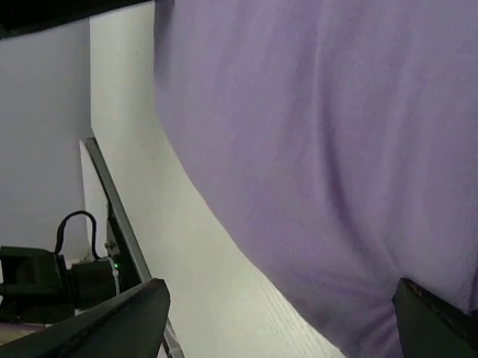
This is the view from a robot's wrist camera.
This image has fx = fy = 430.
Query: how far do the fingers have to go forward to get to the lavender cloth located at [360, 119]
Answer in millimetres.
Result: About 38 mm along the axis.
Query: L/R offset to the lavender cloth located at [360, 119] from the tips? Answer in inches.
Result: About 1.0 in right.
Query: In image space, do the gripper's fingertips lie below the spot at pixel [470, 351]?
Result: No.
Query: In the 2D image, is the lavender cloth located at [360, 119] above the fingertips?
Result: Yes.
